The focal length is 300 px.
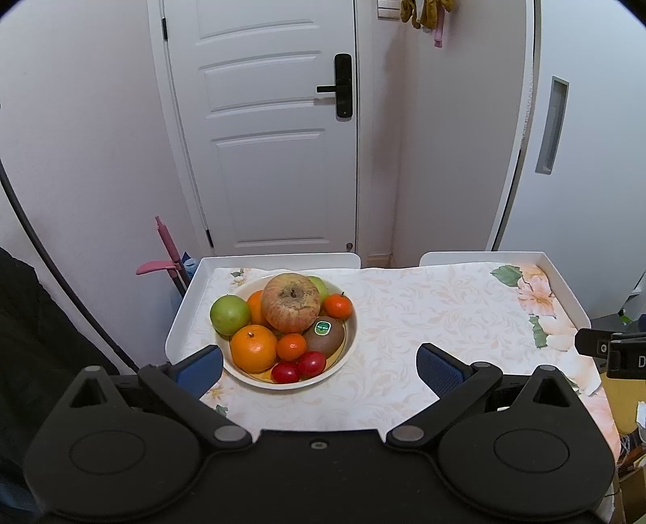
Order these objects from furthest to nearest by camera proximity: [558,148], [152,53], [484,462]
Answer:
[152,53] > [558,148] > [484,462]

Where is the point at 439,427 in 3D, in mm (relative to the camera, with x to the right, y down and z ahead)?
(28, 35, 61)

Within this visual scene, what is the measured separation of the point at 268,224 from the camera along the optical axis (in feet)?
4.813

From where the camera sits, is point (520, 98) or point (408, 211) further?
point (408, 211)

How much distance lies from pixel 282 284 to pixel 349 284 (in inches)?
6.43

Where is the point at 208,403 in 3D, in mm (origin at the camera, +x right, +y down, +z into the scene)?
(-138, 156, 335)

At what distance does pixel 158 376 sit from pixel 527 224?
2.231ft

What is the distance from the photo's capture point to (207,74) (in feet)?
3.147

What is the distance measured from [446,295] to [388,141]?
0.943 metres

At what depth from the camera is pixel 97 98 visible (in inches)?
23.94

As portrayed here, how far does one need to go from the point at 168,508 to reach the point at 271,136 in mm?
1307

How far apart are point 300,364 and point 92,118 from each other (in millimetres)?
923

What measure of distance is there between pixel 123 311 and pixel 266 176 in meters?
0.831

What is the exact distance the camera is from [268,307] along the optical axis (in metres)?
0.342

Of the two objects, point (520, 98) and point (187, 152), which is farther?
point (187, 152)

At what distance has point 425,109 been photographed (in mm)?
822

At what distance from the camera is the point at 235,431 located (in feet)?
0.200

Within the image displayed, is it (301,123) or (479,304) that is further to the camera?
(301,123)

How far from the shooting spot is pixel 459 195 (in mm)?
680

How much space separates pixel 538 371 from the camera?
0.079 meters

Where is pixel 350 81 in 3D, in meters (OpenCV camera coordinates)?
(0.120, -0.768, 0.992)

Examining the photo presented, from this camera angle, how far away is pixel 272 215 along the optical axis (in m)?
1.428

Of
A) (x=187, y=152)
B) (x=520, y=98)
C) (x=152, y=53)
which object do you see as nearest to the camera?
(x=520, y=98)
